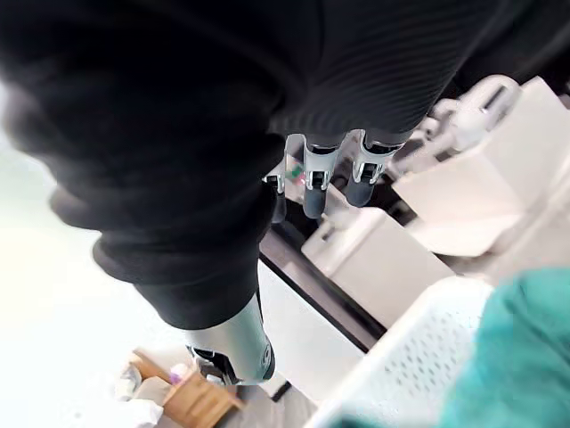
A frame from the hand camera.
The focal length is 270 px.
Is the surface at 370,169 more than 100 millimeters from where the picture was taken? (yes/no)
Yes
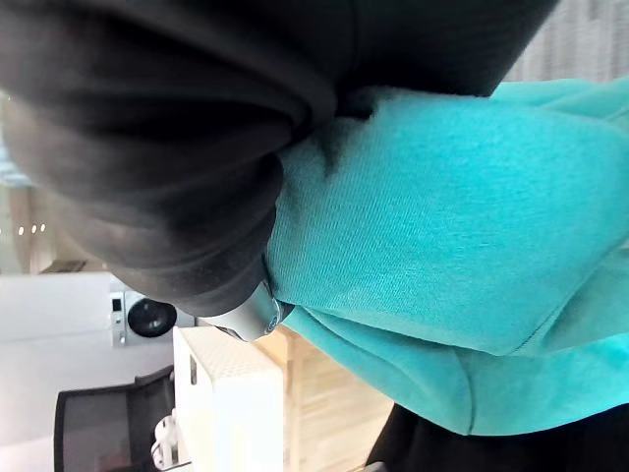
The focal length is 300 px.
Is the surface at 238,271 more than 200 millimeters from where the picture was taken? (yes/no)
No
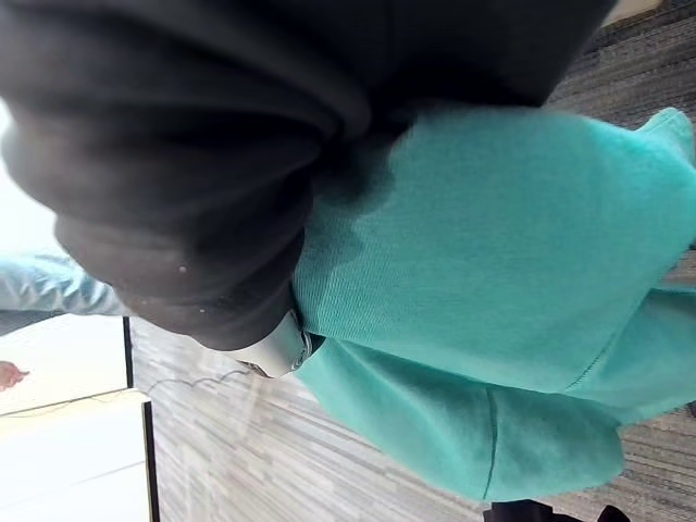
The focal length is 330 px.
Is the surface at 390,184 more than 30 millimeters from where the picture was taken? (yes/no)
Yes
